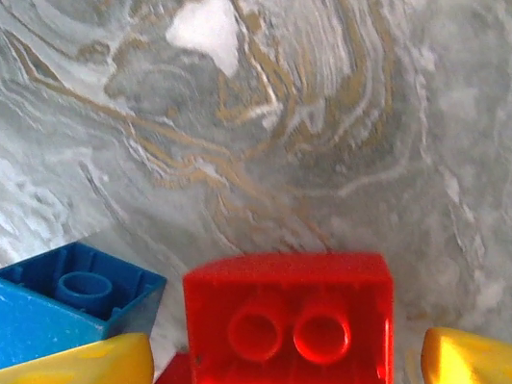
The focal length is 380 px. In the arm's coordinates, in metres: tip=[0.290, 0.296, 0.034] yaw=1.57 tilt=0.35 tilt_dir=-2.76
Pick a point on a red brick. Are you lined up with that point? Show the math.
Red brick: at (292, 361)
Where the gripper would land: (287, 348)
Error right in the picture ≈ 0.002 m
Error up in the picture ≈ 0.000 m
Picture right, in the arm's axes = (cos(yaw), sin(yaw)) = (cos(1.57), sin(1.57)) = (0.001, 1.000)
Picture up, in the arm's axes = (-sin(yaw), cos(yaw)) = (-1.000, 0.001)
Move = error right × picture right + error up × picture up = 0.002 × (0.001, 1.000) + 0.000 × (-1.000, 0.001) = (0.000, 0.002) m
Goal = tip + move = (0.290, 0.296) + (0.000, 0.002) = (0.290, 0.298) m
Length of the move = √(0.000² + 0.002²) = 0.002 m
Lined up (within 0.02 m)? 0.002 < 0.02, so yes
